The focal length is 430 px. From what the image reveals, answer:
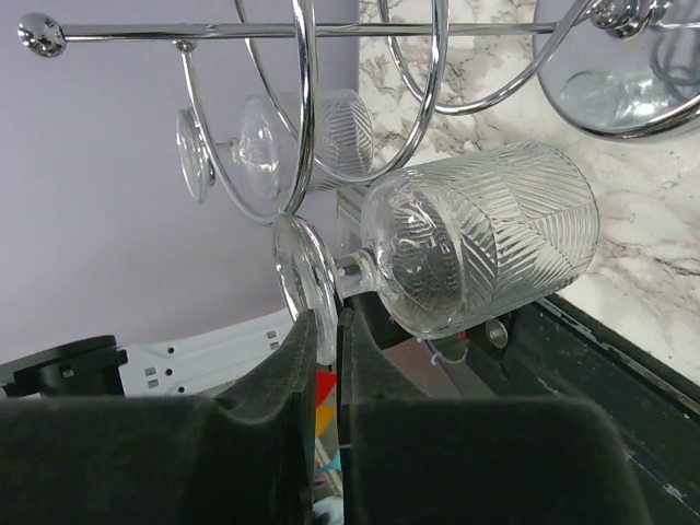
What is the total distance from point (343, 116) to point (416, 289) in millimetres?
154

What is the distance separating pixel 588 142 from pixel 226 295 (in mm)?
566

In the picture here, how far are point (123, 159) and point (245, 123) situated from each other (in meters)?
0.355

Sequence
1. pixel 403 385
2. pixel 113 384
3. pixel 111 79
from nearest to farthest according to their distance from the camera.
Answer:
1. pixel 403 385
2. pixel 113 384
3. pixel 111 79

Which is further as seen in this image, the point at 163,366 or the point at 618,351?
the point at 163,366

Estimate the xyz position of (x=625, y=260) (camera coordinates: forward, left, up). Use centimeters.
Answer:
(29.8, -19.1, 0.3)

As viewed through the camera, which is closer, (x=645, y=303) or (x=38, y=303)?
(x=645, y=303)

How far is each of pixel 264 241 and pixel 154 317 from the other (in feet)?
0.675

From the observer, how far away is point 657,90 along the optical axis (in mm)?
249

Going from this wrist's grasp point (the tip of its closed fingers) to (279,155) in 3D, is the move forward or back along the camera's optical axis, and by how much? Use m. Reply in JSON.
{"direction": "forward", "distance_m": 0.107}

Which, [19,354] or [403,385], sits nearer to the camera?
[403,385]

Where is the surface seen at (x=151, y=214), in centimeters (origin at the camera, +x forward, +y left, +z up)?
(58.5, 27.7, 7.0)

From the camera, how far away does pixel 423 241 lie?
154 millimetres

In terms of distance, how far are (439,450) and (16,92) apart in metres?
0.599

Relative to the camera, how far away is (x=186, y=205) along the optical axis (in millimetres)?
601

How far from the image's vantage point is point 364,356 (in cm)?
10.0

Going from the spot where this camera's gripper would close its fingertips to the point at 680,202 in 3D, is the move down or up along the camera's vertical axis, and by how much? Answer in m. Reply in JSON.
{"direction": "up", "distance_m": 0.058}

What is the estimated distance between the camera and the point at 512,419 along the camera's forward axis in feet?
0.108

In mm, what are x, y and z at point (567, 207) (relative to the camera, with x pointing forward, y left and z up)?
(166, -83, 23)

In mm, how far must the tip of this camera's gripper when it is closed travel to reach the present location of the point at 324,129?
153

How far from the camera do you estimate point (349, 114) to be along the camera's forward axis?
0.895ft

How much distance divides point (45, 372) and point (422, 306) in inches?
13.11

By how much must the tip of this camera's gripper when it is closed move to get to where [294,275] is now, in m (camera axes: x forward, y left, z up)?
(0.015, 0.017, 0.016)

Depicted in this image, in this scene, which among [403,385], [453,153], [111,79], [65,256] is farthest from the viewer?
[65,256]

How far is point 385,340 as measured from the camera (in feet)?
1.362

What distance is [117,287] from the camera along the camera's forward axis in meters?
0.610

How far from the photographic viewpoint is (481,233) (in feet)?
0.501
